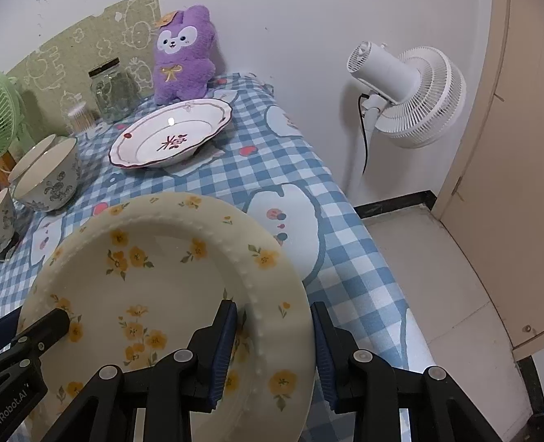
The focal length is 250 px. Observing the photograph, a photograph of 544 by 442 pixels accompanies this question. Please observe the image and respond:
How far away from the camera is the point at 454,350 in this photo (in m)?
0.698

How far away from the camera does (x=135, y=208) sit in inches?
6.13

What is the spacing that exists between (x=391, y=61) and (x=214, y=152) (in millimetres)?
433

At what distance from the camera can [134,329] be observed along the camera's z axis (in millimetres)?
130

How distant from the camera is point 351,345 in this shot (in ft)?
0.263

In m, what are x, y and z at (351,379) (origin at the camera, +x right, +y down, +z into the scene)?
(0.026, 0.050, 0.066)

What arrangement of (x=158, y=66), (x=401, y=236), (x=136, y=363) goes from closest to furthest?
(x=136, y=363), (x=158, y=66), (x=401, y=236)

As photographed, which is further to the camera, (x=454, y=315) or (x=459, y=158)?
(x=459, y=158)

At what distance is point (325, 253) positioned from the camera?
19.2 centimetres

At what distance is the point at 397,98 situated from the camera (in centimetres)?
48.4

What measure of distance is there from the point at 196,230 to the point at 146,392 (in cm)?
9.7

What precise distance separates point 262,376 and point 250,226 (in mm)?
80

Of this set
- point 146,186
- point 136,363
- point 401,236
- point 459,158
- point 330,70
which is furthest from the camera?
point 401,236

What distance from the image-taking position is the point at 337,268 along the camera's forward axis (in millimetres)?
182

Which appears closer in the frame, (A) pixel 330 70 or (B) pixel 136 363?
(B) pixel 136 363

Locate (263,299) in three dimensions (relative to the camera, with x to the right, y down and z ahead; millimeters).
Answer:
(-4, 35, 111)

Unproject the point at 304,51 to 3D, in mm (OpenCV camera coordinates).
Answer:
(82, -440, 539)

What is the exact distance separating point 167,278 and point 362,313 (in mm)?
132

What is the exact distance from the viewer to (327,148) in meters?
0.796

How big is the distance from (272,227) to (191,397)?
0.162 m

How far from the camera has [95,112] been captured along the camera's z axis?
0.478 m

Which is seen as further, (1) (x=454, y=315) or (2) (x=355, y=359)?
(1) (x=454, y=315)

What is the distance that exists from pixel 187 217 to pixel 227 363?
0.302 ft
